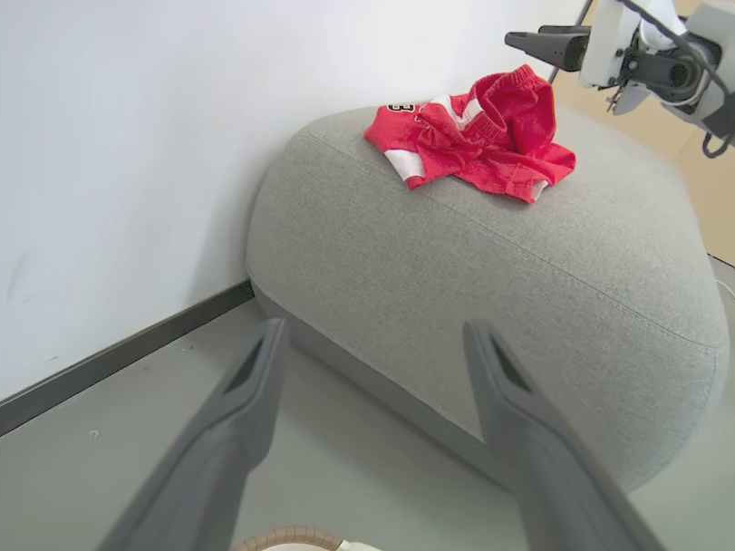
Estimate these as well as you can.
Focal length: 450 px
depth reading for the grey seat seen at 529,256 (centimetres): 43
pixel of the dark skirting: 77,372
